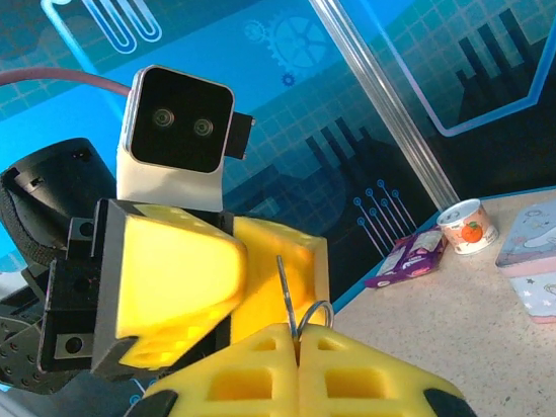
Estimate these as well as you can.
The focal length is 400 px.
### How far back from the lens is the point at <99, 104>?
About 27.6 in.

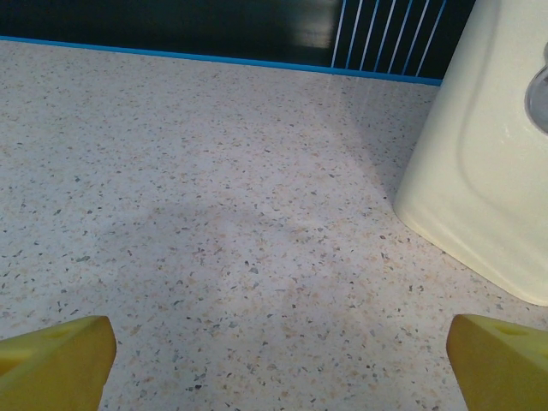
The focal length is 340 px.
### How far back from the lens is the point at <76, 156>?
About 10.2 in.

